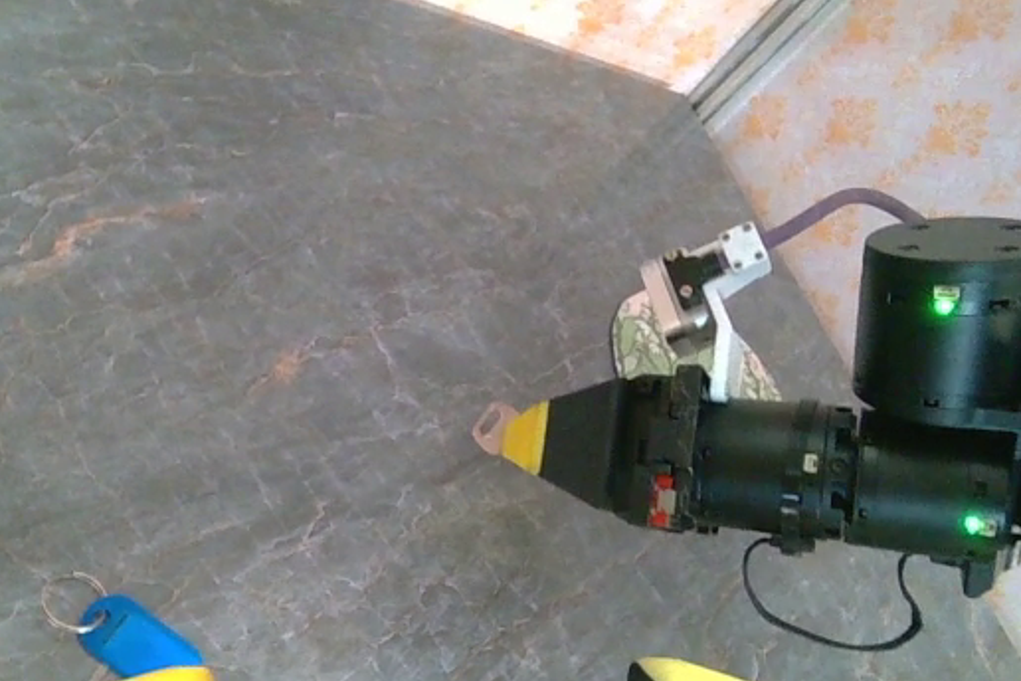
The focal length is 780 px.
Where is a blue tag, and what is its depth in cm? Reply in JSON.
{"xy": [131, 640], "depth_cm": 27.8}
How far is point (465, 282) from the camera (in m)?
0.48
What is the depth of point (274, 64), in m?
0.49
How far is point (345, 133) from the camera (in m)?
0.50
